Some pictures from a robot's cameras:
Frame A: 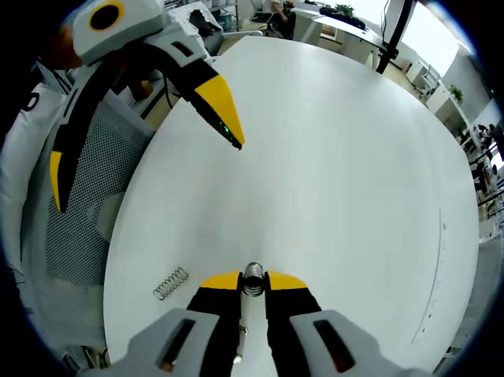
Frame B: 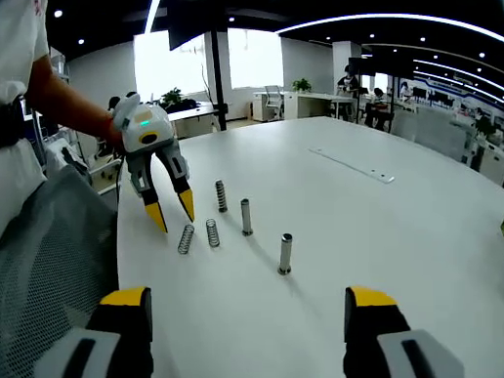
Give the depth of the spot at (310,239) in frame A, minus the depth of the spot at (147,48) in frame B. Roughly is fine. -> -3082 mm
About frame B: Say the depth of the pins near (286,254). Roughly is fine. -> 225 mm
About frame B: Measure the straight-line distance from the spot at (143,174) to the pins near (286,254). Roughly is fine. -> 232 mm
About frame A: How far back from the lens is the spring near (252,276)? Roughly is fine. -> 104 mm
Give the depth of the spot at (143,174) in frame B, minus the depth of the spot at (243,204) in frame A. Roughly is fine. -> 94 mm
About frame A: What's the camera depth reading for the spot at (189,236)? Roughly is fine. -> 175 mm
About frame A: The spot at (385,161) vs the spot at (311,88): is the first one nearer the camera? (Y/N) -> Y
